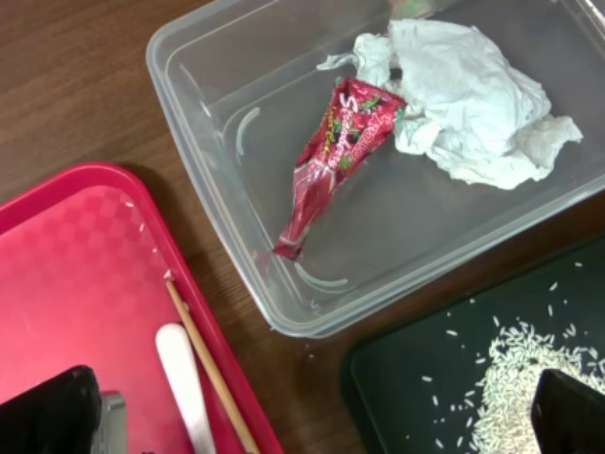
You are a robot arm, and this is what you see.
### The point at <9, 108> and the point at <150, 7>: distance?
a. 48 cm
b. 26 cm
c. 90 cm
d. 14 cm
d.

### How distant is the point at <404, 106> from the point at <165, 249>?
a. 5 cm
b. 10 cm
c. 36 cm
d. 19 cm
d.

### Estimate the distance between the camera and the point at <81, 70>.
a. 52 cm
b. 75 cm
c. 37 cm
c.

### Estimate the distance between the camera and the point at <9, 108>.
a. 58 cm
b. 36 cm
c. 92 cm
b.

